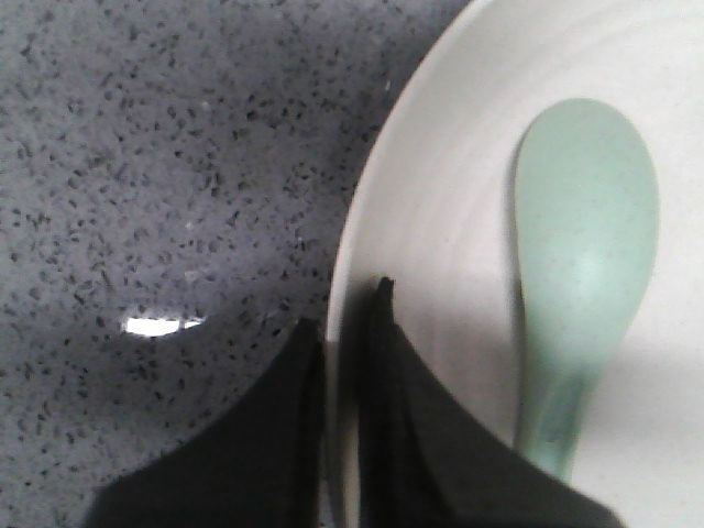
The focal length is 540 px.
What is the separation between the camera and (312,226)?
138 millimetres

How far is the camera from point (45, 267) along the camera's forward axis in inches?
5.25

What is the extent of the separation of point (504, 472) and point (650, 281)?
0.106 m

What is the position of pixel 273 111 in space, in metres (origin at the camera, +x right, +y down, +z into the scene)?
(-0.020, -0.033, 0.137)

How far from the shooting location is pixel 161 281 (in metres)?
0.135

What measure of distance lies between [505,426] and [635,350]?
42 millimetres

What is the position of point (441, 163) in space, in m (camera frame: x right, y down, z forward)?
(0.023, -0.020, 0.139)

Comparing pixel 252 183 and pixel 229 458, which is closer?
pixel 229 458

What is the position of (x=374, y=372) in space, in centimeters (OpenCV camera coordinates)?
(0.4, 2.5, 10.3)

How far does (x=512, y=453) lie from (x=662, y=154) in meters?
0.113

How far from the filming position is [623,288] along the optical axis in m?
0.147

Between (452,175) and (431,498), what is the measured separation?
0.092 metres

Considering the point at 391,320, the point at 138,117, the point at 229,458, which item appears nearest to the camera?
the point at 229,458

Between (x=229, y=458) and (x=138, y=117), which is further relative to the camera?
(x=138, y=117)

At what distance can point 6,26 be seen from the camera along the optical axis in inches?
5.23

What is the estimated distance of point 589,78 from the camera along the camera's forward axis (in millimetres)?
145

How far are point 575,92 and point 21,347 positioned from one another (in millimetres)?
156

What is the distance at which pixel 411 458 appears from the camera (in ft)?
0.244

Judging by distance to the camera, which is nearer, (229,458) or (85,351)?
(229,458)

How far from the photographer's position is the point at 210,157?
0.447 ft

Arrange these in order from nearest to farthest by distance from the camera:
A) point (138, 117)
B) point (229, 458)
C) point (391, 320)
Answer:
point (229, 458)
point (391, 320)
point (138, 117)

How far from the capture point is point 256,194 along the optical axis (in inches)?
5.39

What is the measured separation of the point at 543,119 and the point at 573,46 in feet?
0.064
